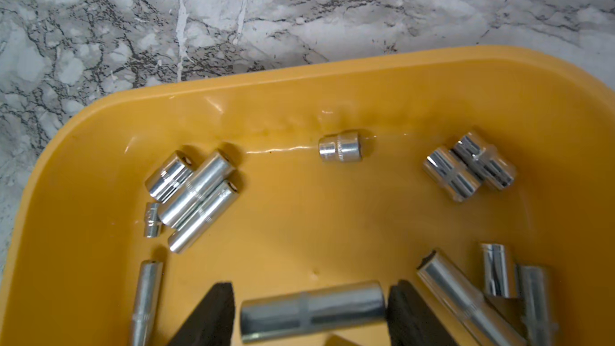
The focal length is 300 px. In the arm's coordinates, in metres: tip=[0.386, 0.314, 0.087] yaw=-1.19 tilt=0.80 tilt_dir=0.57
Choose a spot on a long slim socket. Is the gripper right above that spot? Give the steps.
Long slim socket: pixel (153, 266)
Spot straight below the gripper: (314, 304)
Offset right in the image: about -0.105 m
Offset up in the image: about 0.003 m
Image right, in the arm's axes = (cos(yaw), sin(yaw)) = (cos(-1.19), sin(-1.19)) = (0.372, -0.928)
Image up, in the arm's axes = (-sin(yaw), cos(yaw)) = (0.928, 0.372)
Move = offset right * image right + offset up * image up = -0.105 * (0.372, -0.928) + 0.003 * (0.928, 0.372) = (-0.036, 0.099) m
Goal = tip + move = (0.386, 0.314) + (-0.036, 0.099) = (0.350, 0.413) m
Length of the move = sqrt((-0.036)^2 + 0.099^2) = 0.105 m
Lined up (within 0.02 m)? 0.105 >= 0.02, so no
